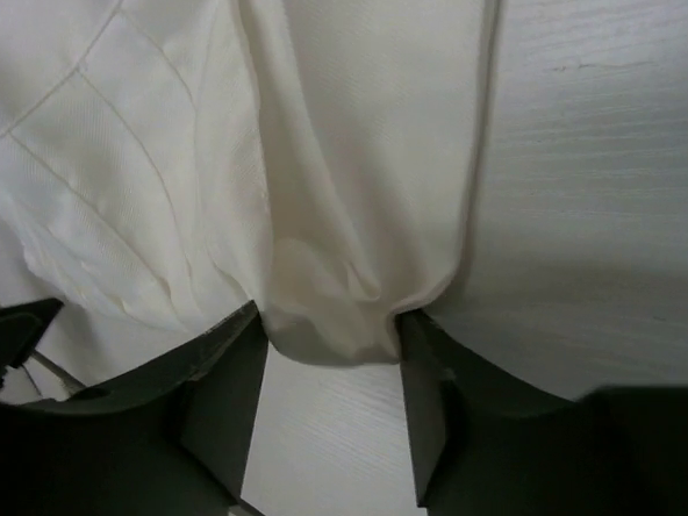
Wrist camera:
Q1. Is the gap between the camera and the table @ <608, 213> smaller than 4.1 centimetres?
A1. no

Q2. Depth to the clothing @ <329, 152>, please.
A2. 13.5 centimetres

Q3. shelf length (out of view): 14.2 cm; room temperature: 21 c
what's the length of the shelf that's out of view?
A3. 14.2 cm

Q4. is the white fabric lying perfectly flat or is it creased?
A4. creased and bunched up

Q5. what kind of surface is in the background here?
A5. it's a pale, whitish surface with a faint wood-like grain.

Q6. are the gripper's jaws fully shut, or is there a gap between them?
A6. partly open, with a gap between them

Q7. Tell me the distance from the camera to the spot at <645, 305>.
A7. 10.0 centimetres

